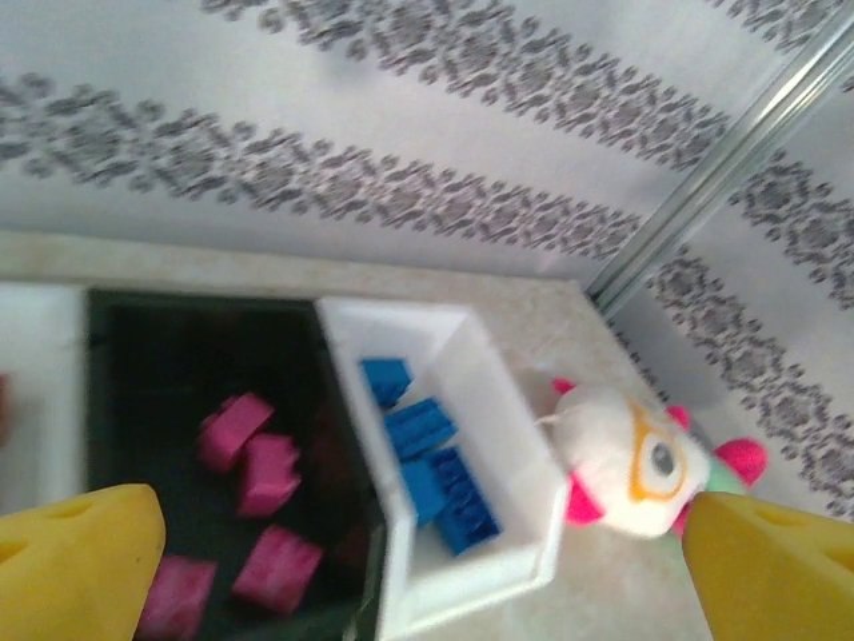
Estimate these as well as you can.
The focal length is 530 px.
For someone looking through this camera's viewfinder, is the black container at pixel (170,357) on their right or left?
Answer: left
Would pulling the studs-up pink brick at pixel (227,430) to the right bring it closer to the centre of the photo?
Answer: yes
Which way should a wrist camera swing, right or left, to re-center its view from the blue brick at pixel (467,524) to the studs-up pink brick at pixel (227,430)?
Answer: left
